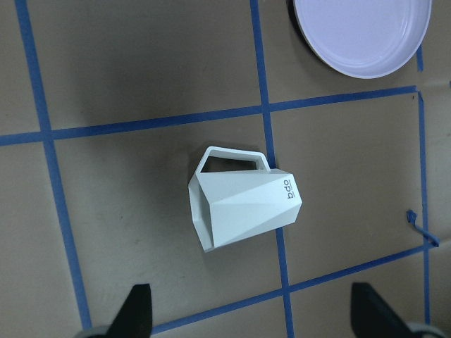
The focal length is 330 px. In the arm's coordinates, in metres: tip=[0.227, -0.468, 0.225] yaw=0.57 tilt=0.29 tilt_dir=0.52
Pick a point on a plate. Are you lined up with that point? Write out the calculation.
Plate: at (365, 38)
Going straight down, the gripper lands at: (182, 198)
Gap right in the picture ≈ 0.240 m
Gap up in the picture ≈ 0.193 m
Picture right, in the arm's axes = (cos(yaw), sin(yaw)) = (cos(0.57), sin(0.57)) = (0.842, 0.540)
Picture up, in the arm's axes = (-sin(yaw), cos(yaw)) = (-0.540, 0.842)
Move = gap right × picture right + gap up × picture up = 0.240 × (0.842, 0.540) + 0.193 × (-0.540, 0.842) = (0.098, 0.292) m
Target = tip + move = (0.227, -0.468) + (0.098, 0.292) = (0.325, -0.176) m
Length of the move = √(0.098² + 0.292²) = 0.308 m
Lined up (within 0.02 m)? 0.308 ≥ 0.02, so no
